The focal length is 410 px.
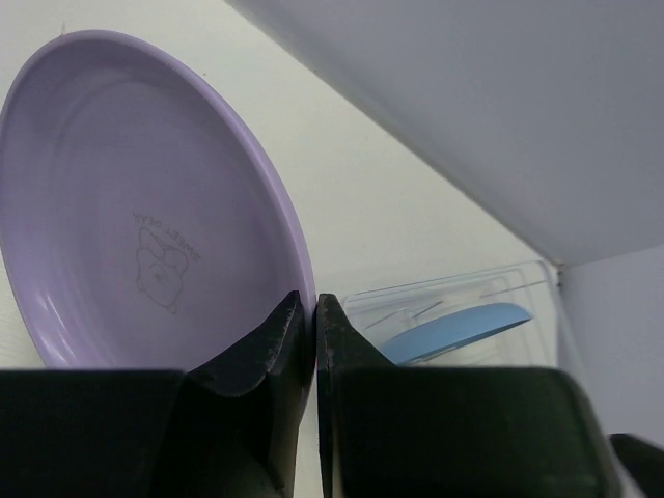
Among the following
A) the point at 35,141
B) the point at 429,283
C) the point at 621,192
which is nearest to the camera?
the point at 35,141

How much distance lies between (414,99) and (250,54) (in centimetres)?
25.6

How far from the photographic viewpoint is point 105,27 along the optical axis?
1.444 feet

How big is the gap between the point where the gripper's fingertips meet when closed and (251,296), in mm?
33

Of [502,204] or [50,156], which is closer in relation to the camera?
[50,156]

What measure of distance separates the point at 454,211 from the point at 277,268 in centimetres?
60.6

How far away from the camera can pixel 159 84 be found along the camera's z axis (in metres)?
0.147

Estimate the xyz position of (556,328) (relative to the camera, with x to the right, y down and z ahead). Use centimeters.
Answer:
(45.0, 14.3, 79.2)

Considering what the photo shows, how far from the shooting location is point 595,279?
839mm

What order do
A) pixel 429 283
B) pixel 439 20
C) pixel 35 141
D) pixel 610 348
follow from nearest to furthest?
pixel 35 141 → pixel 439 20 → pixel 429 283 → pixel 610 348

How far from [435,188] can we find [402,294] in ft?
0.714

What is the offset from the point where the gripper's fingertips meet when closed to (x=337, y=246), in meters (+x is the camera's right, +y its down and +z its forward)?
(0.018, -0.029, 0.389)

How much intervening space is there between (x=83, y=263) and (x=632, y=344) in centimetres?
86.9

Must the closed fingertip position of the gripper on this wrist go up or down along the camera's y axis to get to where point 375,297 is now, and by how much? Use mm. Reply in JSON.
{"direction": "down", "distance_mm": 40}

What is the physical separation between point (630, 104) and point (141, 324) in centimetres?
64.6

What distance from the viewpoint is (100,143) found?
0.170 metres

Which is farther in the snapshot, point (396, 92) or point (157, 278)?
point (396, 92)

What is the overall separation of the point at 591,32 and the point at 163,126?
540 millimetres

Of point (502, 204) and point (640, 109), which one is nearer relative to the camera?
point (640, 109)

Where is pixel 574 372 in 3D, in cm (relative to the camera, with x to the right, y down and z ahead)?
(48.1, 22.9, 78.4)

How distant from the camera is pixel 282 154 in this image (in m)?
0.529

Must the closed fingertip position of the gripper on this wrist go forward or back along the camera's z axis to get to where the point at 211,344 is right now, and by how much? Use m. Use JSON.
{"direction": "forward", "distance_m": 0.039}

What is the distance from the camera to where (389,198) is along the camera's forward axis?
62.0 centimetres

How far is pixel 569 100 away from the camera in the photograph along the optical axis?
1.829 ft

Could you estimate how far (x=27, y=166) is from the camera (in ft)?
0.588

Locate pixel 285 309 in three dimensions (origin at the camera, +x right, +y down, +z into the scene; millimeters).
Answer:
(-13, 17, 124)

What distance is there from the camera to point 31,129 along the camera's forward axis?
0.168 metres
